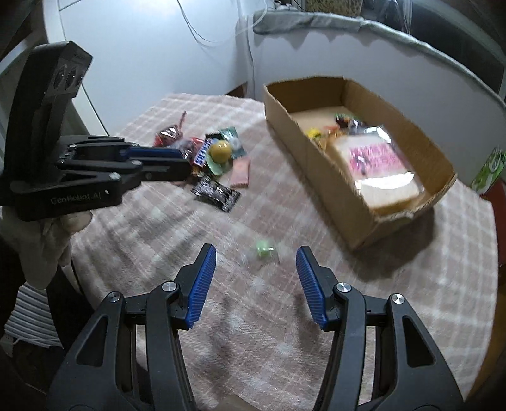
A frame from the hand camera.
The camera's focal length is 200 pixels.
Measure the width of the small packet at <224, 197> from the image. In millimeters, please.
roughly 24 millimeters
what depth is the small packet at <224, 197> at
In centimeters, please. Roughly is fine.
Roughly 21 centimeters.
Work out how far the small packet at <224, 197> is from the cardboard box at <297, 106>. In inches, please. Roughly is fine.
About 8 inches apart.
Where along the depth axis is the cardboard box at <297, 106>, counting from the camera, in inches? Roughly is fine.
Depth: 12 inches.
